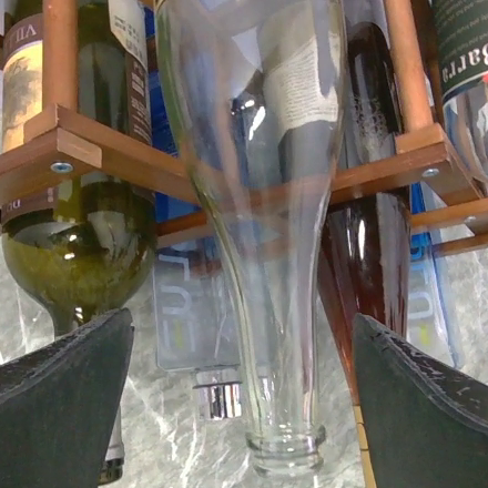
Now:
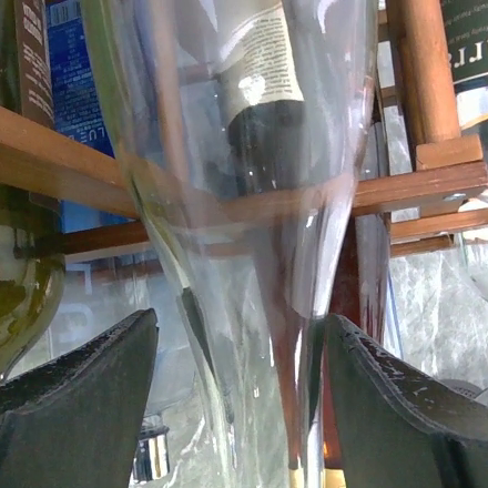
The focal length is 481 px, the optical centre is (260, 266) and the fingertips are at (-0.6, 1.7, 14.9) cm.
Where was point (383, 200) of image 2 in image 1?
[370, 179]
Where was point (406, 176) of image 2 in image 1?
[387, 160]
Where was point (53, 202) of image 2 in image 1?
[149, 193]
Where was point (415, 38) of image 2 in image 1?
[397, 61]
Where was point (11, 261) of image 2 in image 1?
[122, 233]
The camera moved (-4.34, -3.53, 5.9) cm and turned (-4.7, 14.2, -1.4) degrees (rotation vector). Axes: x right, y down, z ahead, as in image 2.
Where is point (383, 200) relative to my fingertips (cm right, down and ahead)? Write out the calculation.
Match in image 1: (370, 179)
Lens distortion: small
Corrected for the turn = (370, 179) rotated by (4.7, -14.2, 1.4) degrees = (252, 141)
Disparity in x = 252 - 383 = -131 px
Pixels from centre = 252 - 260 = -8 px
Depth = (focal length * move right - pixels from centre * move ahead) / disparity = (481 * (-4.34) - (-8) * 5.9) / (-131) = (-2087.54 - (-47.2)) / (-131) = -2040.34 / (-131) = 15.6 cm
Right of the camera = (x - centre x) * depth / focal length = (383 - 260) * 15.6 / 481 = 4.0 cm
Down from the camera = (y - centre y) * depth / focal length = (200 - 266) * 15.6 / 481 = -2.1 cm
From the fingertips = (right, down, depth) - fingertips = (4.0, -2.1, 15.6) - (-0.6, 1.7, 14.9) = (4.6, -3.8, 0.7) cm
Between the fingers? no
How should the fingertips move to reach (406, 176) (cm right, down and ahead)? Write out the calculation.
Match in image 1: (387, 160)
Lens distortion: small
Corrected for the turn = (387, 160) rotated by (4.7, -14.2, 1.4) degrees = (269, 124)
Disparity in x = 269 - 406 = -137 px
Pixels from centre = 269 - 260 = 9 px
Depth = (focal length * move right - pixels from centre * move ahead) / disparity = (481 * (-4.34) - 9 * 5.9) / (-137) = (-2087.54 - 53.1) / (-137) = -2140.64 / (-137) = 15.6 cm
Right of the camera = (x - centre x) * depth / focal length = (406 - 260) * 15.6 / 481 = 4.7 cm
Down from the camera = (y - centre y) * depth / focal length = (176 - 266) * 15.6 / 481 = -2.9 cm
From the fingertips = (right, down, depth) - fingertips = (4.7, -2.9, 15.6) - (-0.6, 1.7, 14.9) = (5.3, -4.6, 0.7) cm
Between the fingers? no
